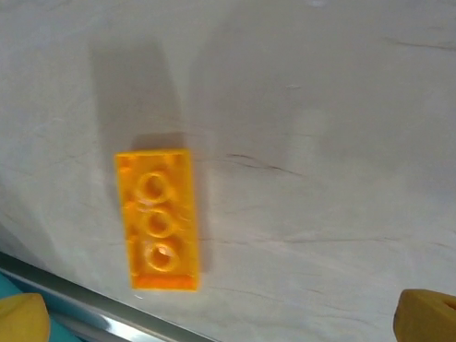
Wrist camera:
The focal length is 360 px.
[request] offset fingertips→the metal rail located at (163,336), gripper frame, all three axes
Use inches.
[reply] left 1.1 inches, down 3.2 inches and forward 2.4 inches
